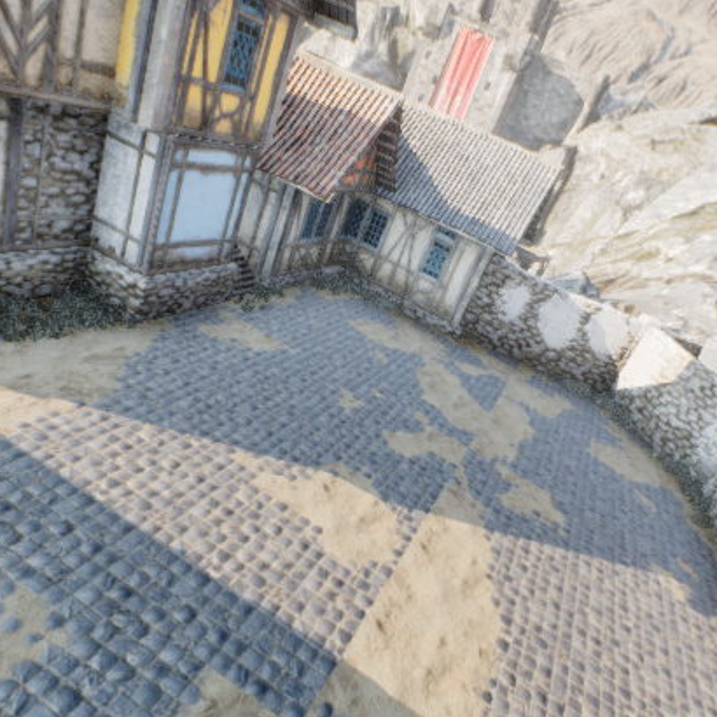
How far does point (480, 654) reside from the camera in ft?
25.3

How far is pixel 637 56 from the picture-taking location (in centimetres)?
7605

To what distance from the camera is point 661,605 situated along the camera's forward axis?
33.3 ft

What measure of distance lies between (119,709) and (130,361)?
22.8ft

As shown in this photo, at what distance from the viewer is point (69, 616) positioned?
6.35m

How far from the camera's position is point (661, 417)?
17375 millimetres

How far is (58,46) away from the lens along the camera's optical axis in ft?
31.9

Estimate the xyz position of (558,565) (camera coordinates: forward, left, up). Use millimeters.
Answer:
(10174, -3822, -3947)

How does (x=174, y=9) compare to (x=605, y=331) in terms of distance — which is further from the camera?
(x=605, y=331)

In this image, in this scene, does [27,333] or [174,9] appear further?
[27,333]

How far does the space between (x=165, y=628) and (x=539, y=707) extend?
16.5 ft

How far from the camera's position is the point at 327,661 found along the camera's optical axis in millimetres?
6852

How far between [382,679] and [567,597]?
4274 millimetres

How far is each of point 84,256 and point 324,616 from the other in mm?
9528

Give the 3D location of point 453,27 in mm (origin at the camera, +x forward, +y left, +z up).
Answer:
(48161, -8215, 27680)

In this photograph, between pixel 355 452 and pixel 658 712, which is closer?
pixel 658 712

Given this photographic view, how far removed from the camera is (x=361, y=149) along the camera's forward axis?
15.7 m

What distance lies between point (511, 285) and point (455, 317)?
7.21ft

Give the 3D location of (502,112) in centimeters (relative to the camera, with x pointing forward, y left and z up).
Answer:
(4893, -1268, 2113)

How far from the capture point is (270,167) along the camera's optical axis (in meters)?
15.7

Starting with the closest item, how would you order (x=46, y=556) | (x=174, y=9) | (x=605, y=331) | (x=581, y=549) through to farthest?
1. (x=46, y=556)
2. (x=174, y=9)
3. (x=581, y=549)
4. (x=605, y=331)

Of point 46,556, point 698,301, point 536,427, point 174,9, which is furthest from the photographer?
point 698,301

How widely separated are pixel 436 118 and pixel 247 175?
9.18m
